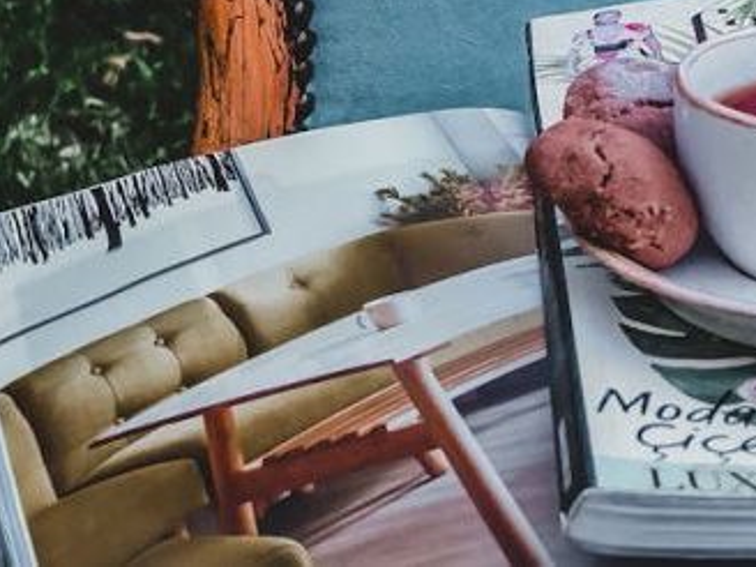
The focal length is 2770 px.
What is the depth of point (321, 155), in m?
1.065
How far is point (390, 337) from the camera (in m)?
0.907
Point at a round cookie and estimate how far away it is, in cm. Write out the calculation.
Pixel: (616, 190)
Opposite edges: (542, 134), (690, 245)
Apparent span = sqrt((690 - 542)^2 + (245 - 134)^2) = 185 px
Real span: about 5.6 cm
Distance = focal length * real span / apparent span = 2770 * 5.6 / 185 = 83.8 cm
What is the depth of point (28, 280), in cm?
98.3
